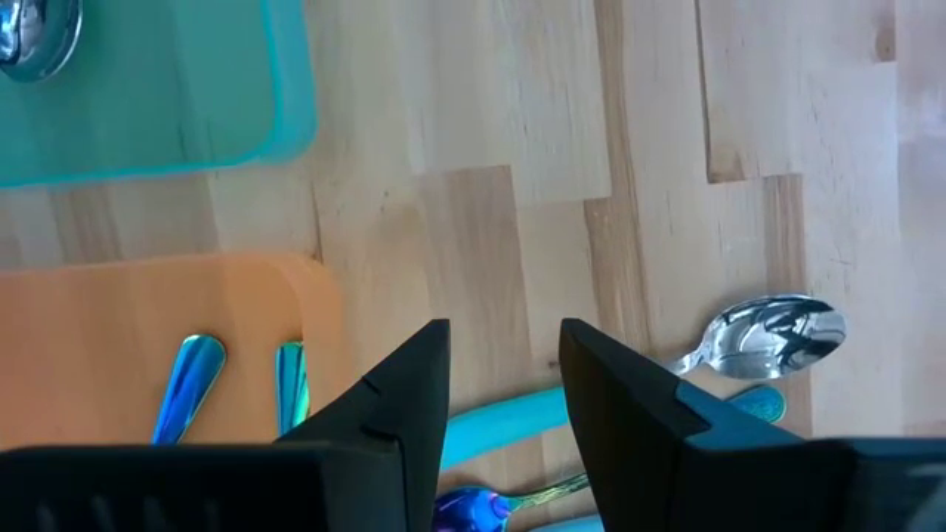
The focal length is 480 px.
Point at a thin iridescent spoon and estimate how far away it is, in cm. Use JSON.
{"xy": [290, 353], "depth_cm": 21.7}
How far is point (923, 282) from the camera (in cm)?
22.2
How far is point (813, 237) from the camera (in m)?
0.22
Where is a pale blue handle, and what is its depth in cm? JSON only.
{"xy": [507, 421], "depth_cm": 21.7}
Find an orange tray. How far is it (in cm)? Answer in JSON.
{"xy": [96, 319], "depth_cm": 21.6}
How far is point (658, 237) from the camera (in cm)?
21.7
